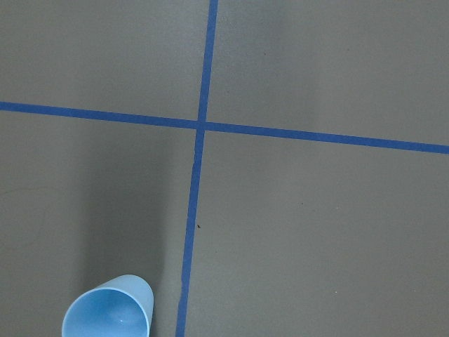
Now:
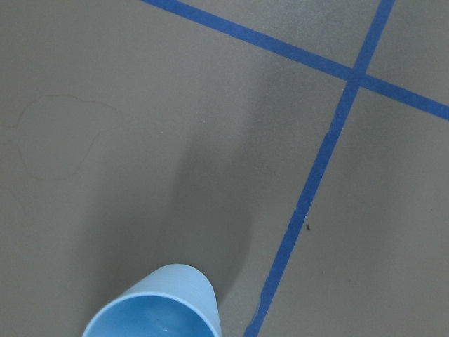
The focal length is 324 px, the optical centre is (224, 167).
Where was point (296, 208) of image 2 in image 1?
[187, 217]
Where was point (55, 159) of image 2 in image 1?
[21, 232]
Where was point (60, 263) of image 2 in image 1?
[43, 300]
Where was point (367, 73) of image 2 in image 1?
[206, 121]
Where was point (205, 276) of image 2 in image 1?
[141, 278]
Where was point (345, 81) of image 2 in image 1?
[195, 129]
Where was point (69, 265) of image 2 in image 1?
[49, 300]
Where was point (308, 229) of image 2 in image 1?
[199, 227]
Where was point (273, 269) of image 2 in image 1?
[184, 260]
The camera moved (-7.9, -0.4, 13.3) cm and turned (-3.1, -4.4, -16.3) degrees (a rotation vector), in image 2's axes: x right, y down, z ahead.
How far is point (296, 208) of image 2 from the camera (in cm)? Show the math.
In image 1: (187, 217)
Lens distortion: small
Without the rotation = (187, 217) rotated by (3.1, 4.4, 16.3) degrees = (202, 190)
Parallax in x = 202 - 296 = -94 px
Pixels from centre = 202 - 224 = -22 px
Depth = (focal length · move right - pixels from centre · move ahead) / parallax = (324 · (-7.9) - (-22) · 13.3) / (-94) = (-2559.6 - (-292.6)) / (-94) = -2267 / (-94) = 24.1 cm
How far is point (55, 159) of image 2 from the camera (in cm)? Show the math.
In image 1: (21, 232)
Lens distortion: small
Without the rotation = (21, 232) rotated by (3.1, 4.4, 16.3) degrees = (48, 159)
Parallax in x = 48 - 55 = -7 px, too small to triangulate
Depth by eye ≈ 24.9 cm
